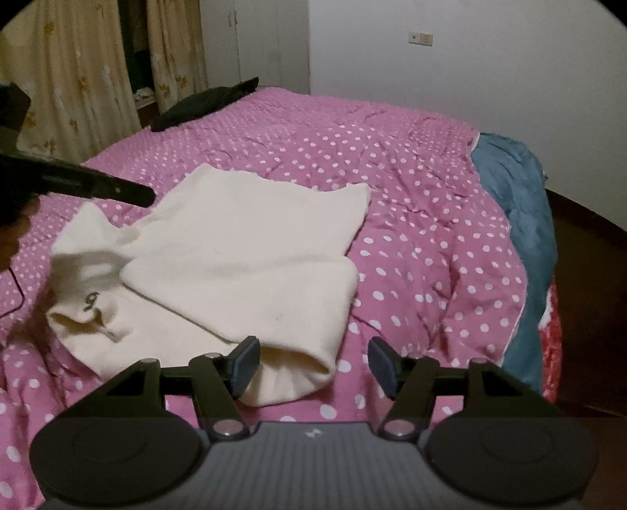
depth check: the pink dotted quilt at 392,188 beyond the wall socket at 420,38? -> no
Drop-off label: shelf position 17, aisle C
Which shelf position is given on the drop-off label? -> Shelf position 17
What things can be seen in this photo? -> A bed with bedding, a cream garment or cloth, a dark green item, curtains, a pale cupboard, a wall fitting, part of a hand, and black gripper parts.
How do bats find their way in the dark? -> Many bats use echolocation, making high-pitched sounds and listening for the echoes.
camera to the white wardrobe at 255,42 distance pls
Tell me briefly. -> 157.1 cm or so.
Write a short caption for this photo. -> A black gripper faces a cream piece of fabric laid out on a bed.
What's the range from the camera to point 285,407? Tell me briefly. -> 15.2 cm, roughly.
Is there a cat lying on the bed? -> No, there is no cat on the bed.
